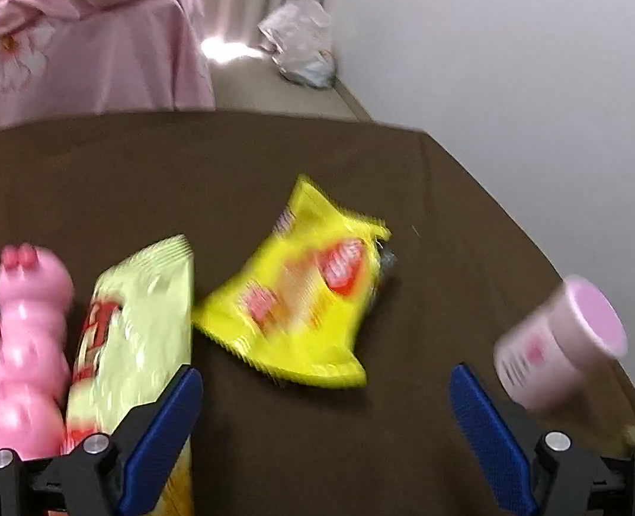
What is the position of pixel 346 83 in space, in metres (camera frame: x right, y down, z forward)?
(0.130, -0.807, 1.544)

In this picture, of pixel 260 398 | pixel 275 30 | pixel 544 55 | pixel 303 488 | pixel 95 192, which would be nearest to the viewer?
pixel 303 488

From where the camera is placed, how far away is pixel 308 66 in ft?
5.016

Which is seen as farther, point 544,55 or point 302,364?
point 544,55

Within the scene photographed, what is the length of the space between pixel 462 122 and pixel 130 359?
1.013 meters

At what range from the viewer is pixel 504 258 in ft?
0.899

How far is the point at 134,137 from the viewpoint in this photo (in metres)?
0.242

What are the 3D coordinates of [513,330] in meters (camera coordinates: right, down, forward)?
(0.132, 0.047, 0.216)

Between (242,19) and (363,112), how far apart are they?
1011 mm

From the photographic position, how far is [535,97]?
2.173 ft

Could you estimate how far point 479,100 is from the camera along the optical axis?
83.6cm

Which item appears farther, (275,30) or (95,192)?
(275,30)

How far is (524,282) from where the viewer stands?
260 mm

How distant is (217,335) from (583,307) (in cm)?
17.6

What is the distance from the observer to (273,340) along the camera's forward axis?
152 mm

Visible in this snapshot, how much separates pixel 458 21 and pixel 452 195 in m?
0.869

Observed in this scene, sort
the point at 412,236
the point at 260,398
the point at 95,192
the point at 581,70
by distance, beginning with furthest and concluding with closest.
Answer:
the point at 581,70, the point at 412,236, the point at 95,192, the point at 260,398

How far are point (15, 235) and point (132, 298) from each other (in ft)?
0.349

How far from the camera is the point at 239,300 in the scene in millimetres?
156

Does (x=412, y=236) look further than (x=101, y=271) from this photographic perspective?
Yes

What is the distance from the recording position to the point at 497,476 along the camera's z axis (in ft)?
0.229

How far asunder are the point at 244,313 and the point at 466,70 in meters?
1.000

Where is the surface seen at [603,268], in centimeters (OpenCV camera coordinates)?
(56.1, 1.2, 55.1)
